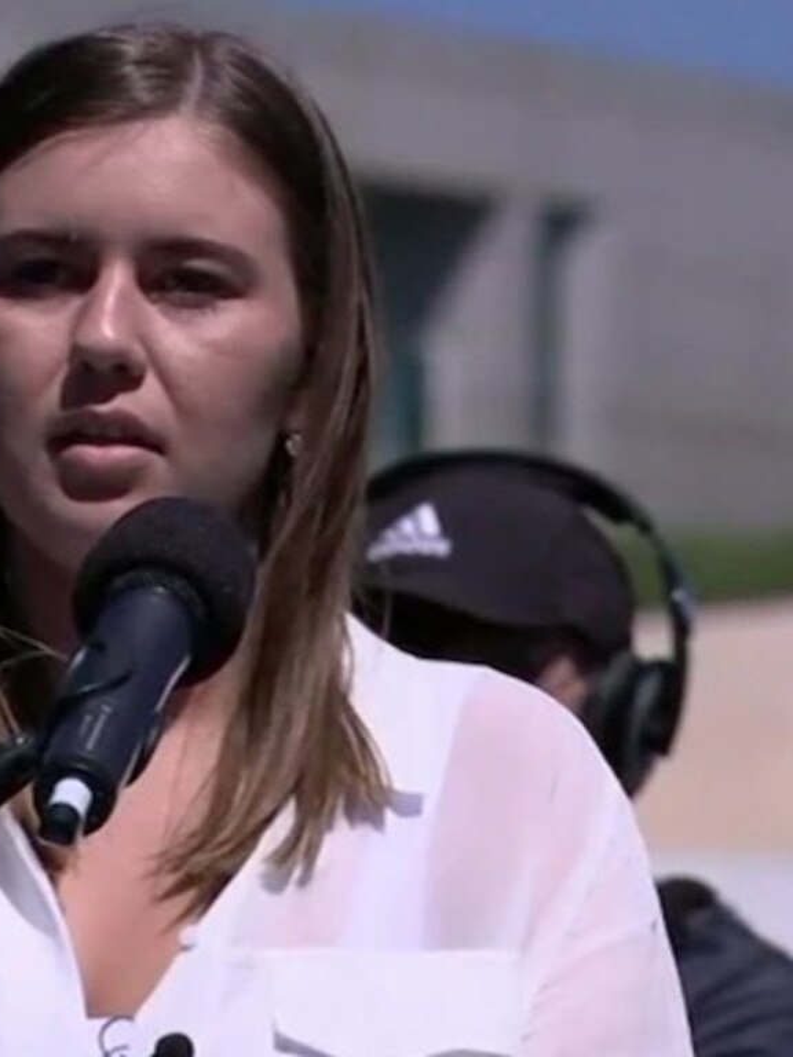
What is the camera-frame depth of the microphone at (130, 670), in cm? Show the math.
Edge pixels: (161, 497), (69, 845)
True size across the line of sight ≈ 20.5 cm
Apparent size = √((161 - 69)² + (845 - 497)²) = 360 px
Focal length ≈ 9540 px
Distance from the camera = focal length × true size / apparent size = 9540 × 20.5 / 360 = 543.2 cm
